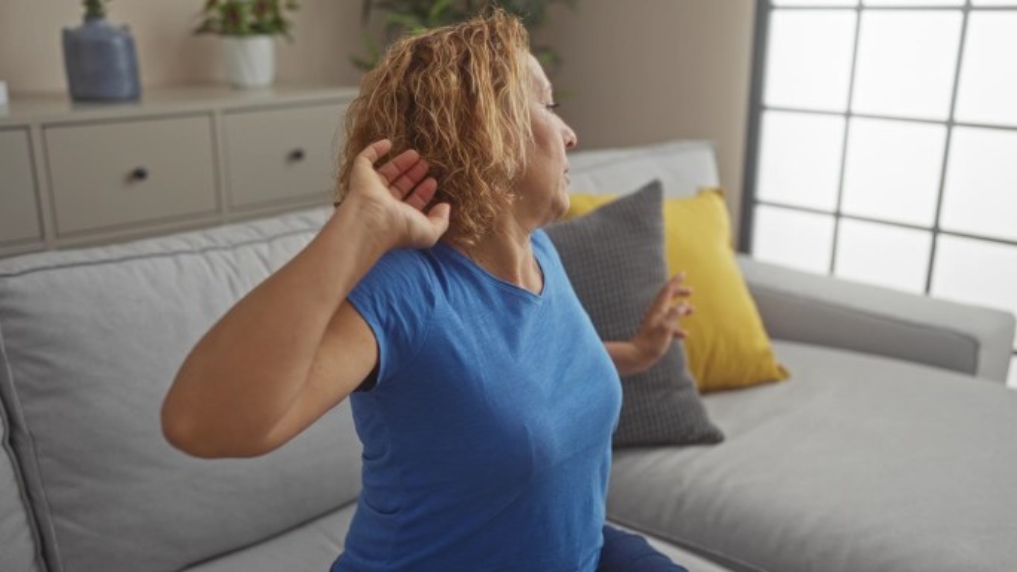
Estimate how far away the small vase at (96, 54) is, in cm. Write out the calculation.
Endpoints: (101, 18), (101, 101)
Real span ≈ 23.3 cm
Apparent span = 101 - 18 = 83 px
Focal length ≈ 970 px
Distance from the camera = focal length × real span / apparent span = 970 × 23.3 / 83 = 272.3 cm
